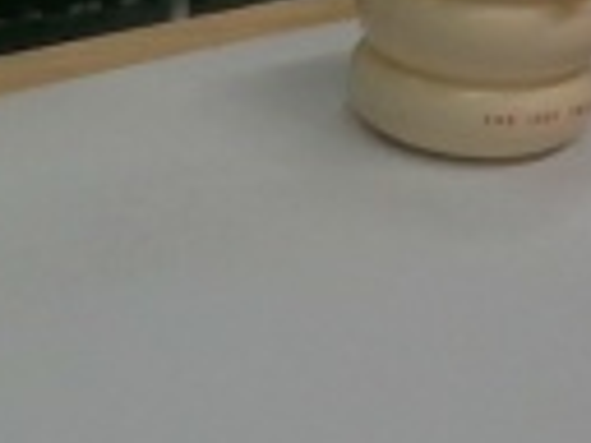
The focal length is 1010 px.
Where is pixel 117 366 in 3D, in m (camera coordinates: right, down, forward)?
(-0.053, 0.043, 0.291)

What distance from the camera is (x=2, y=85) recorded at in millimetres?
525

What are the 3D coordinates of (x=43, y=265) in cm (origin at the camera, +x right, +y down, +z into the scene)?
(-8.6, 1.5, 33.5)

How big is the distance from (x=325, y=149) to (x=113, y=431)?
0.629 feet

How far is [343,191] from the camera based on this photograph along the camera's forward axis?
0.394 m

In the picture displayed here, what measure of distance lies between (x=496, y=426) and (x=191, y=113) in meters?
0.228

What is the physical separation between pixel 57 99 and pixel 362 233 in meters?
0.172

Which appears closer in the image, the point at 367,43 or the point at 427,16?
the point at 427,16

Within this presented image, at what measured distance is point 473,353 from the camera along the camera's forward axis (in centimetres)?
30.8

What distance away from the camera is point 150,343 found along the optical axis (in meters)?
0.301

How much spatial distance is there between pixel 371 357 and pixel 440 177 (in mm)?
125

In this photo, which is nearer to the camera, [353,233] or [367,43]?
[353,233]

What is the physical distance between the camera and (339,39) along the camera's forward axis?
544 millimetres

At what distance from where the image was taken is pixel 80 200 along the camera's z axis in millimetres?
378

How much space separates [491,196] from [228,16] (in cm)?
28.0

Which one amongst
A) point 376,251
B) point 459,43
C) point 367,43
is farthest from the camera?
point 367,43

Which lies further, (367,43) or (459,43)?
(367,43)

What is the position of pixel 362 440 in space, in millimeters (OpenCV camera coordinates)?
(18, 59, 270)

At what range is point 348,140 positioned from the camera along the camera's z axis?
436 mm

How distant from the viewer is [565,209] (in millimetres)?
391

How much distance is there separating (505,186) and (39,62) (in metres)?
0.276

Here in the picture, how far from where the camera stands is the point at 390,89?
420 mm

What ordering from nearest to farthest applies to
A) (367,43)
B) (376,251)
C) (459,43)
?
(376,251) → (459,43) → (367,43)
